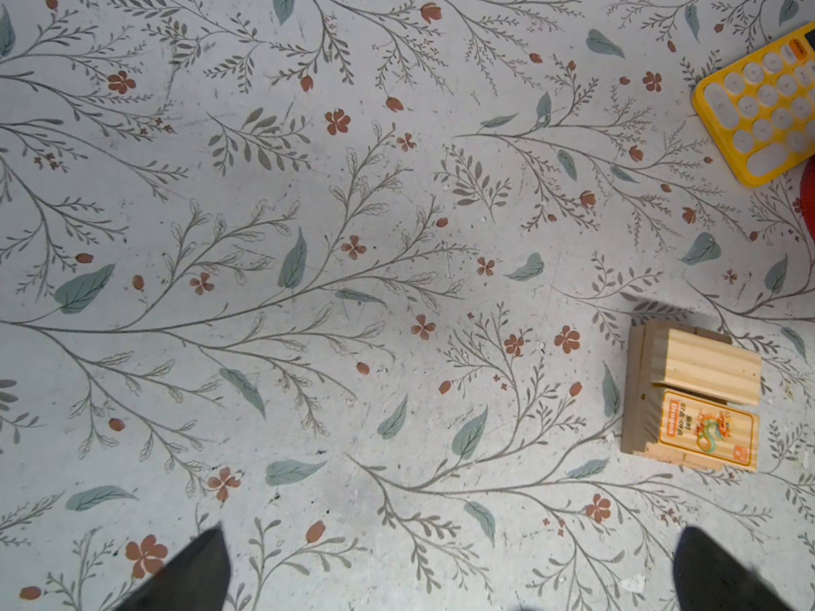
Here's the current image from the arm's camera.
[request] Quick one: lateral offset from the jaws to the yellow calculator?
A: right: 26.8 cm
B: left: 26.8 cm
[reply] A: right: 26.8 cm
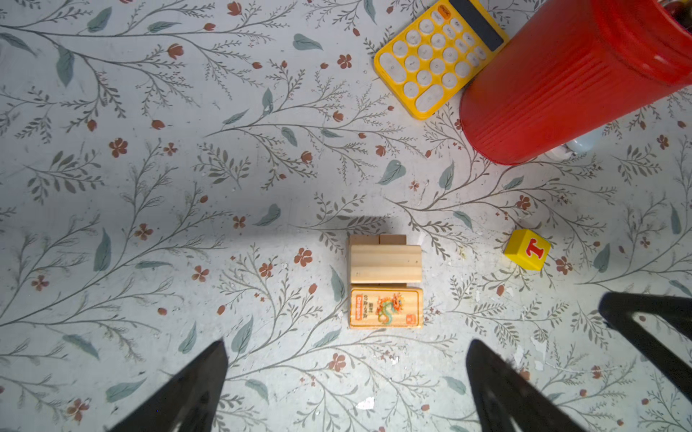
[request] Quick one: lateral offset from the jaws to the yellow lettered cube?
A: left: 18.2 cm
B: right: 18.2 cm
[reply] B: right: 18.2 cm
